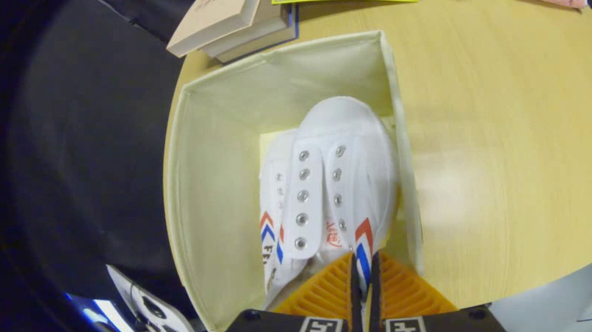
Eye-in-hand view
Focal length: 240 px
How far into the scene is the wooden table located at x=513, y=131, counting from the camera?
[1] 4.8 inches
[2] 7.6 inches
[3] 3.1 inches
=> 2
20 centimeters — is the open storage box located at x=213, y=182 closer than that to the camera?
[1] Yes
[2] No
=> 2
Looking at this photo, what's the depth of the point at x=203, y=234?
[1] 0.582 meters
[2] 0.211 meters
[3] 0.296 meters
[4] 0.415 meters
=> 2
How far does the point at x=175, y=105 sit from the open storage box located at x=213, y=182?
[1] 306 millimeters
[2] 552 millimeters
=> 1
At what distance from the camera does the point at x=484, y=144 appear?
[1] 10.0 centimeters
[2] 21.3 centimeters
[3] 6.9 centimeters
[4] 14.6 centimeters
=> 2
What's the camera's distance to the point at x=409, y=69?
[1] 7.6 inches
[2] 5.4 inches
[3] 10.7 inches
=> 3
